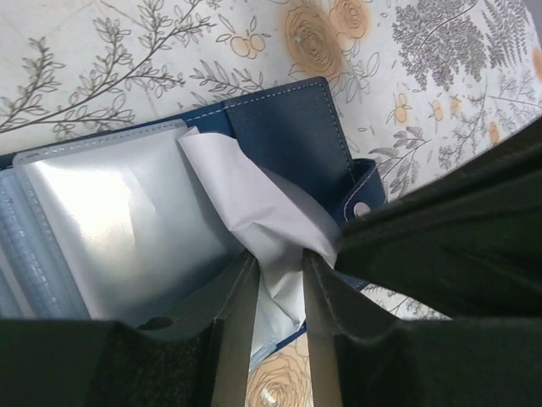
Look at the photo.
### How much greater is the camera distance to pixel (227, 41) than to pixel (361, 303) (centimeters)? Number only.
7.3

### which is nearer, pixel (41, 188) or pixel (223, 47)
pixel (41, 188)

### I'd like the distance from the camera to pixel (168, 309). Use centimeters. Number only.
11.5

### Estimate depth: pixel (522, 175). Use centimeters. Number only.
9.8

